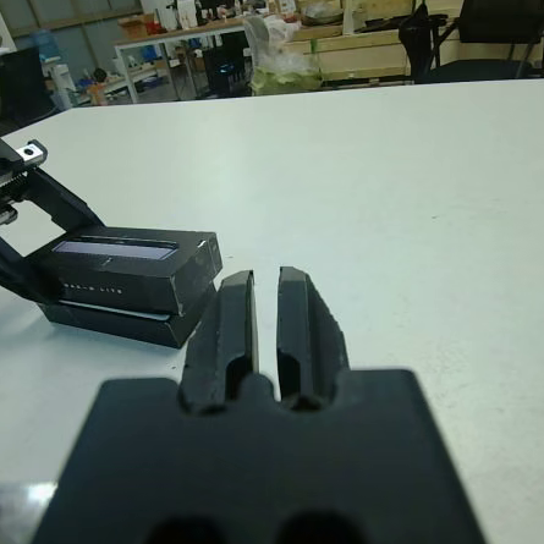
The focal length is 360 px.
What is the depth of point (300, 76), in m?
2.21
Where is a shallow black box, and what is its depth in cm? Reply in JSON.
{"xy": [154, 272], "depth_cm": 19.4}
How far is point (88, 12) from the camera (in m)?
4.00
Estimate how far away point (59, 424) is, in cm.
18.0
